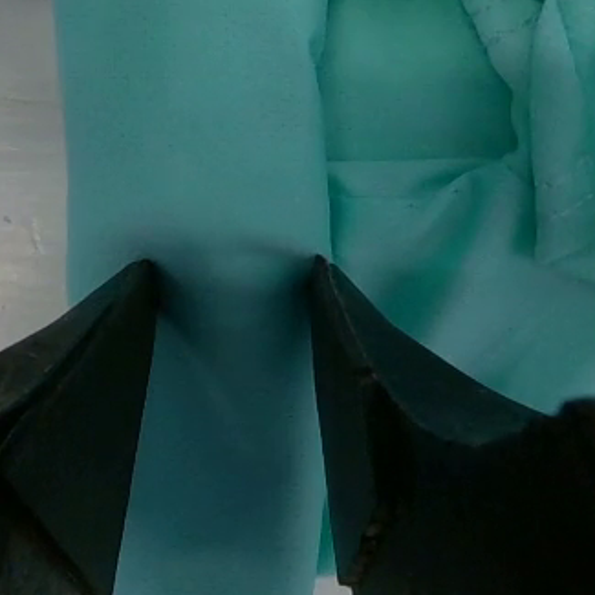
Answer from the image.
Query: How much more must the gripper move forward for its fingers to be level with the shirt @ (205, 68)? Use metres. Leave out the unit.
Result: 0.029
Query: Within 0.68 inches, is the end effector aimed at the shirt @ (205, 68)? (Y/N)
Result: N
